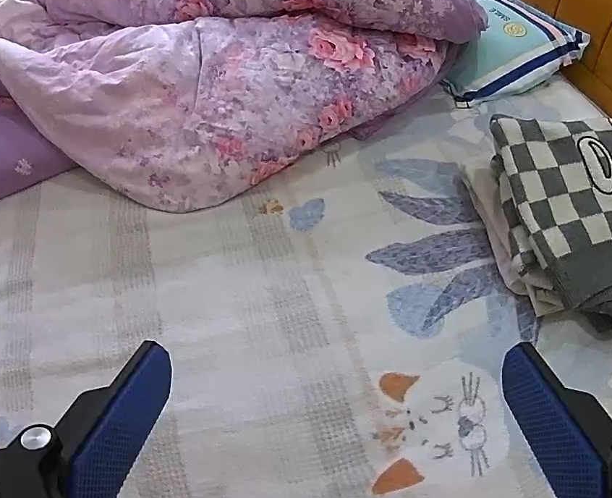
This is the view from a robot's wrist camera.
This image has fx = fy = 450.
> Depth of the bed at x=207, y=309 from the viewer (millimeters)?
approx. 609 mm
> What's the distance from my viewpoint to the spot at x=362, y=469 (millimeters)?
approx. 479 mm
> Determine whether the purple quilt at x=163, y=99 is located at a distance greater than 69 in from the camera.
no
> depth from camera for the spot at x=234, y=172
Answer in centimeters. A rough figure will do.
approx. 70 cm
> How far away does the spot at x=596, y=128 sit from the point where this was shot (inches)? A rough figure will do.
approx. 24 in
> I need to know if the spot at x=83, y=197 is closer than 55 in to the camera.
yes
